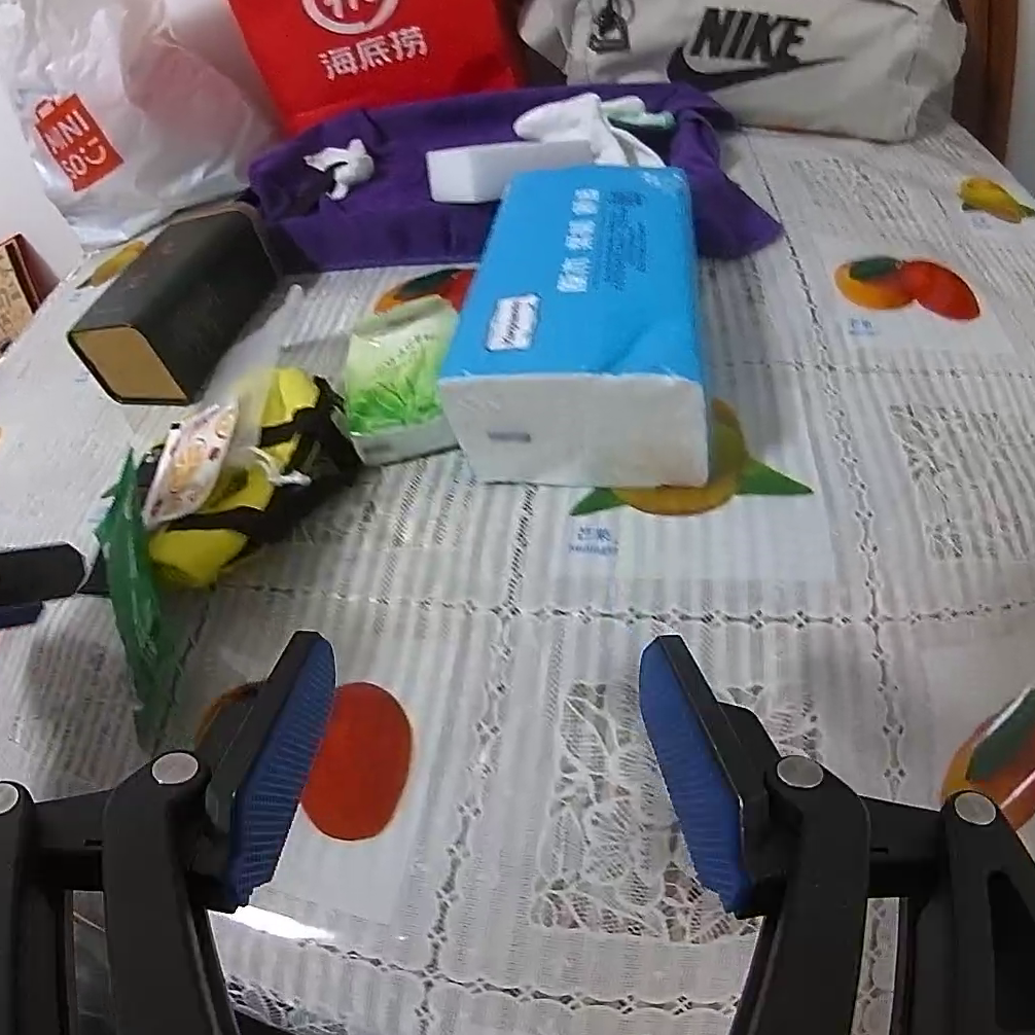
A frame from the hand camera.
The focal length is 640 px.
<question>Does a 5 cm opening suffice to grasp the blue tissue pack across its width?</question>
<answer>no</answer>
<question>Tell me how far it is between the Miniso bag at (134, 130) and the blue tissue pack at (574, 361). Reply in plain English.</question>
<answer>It comes to 49.4 cm.</answer>
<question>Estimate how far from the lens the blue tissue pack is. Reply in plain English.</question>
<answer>Maybe 19.5 cm.</answer>
